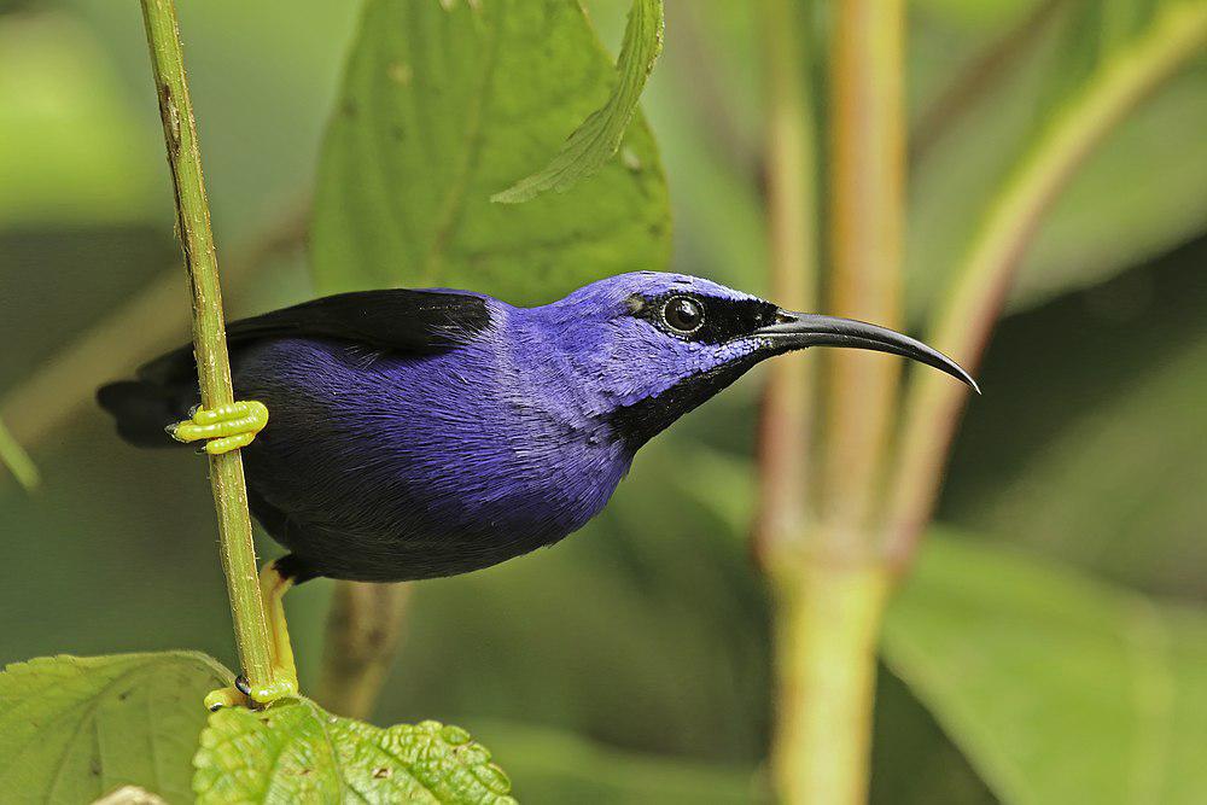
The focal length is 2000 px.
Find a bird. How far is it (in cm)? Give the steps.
Position in the image: (460, 410)
Endpoints: (128, 441), (955, 362)
Apparent size = √((955 - 128)² + (441 - 362)²) = 831 px
Real size ≈ 8.0 cm
Distance from the camera = focal length × real size / apparent size = 2000 × 8.0 / 831 = 19.3 cm
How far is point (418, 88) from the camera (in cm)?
20.5
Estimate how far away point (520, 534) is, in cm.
18.6
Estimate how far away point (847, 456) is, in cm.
25.2
